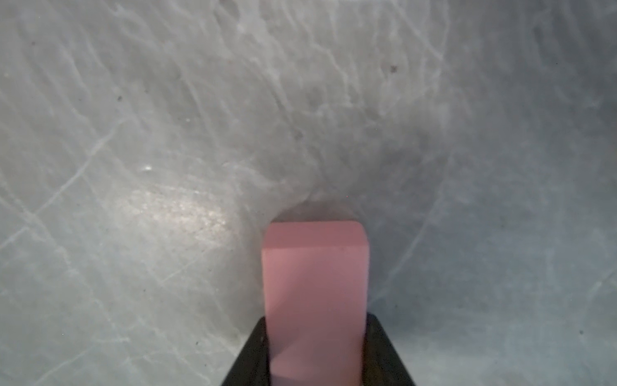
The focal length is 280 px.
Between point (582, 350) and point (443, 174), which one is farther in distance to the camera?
point (582, 350)

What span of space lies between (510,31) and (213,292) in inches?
4.59

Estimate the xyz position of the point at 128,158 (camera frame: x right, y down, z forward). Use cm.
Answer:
(-5.2, -1.0, 8.3)

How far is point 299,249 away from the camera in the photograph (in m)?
0.08

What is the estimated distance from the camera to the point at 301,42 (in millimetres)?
72

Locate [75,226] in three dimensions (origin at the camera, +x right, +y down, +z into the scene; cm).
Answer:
(-7.2, 0.9, 9.0)

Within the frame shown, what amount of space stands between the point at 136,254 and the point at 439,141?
3.97 inches

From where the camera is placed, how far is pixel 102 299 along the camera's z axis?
99mm

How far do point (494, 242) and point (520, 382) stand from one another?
6.3cm

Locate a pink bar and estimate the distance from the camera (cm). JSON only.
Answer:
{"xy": [316, 295], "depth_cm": 8.1}

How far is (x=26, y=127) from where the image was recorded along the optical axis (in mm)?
80

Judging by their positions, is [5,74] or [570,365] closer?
[5,74]

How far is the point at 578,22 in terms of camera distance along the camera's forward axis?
70 mm

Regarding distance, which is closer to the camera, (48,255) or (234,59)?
(234,59)

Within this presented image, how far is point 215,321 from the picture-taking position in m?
0.10

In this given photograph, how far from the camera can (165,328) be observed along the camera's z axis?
104 mm

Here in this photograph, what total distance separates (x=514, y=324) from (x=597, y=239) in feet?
0.13

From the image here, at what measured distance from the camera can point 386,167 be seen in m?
0.08
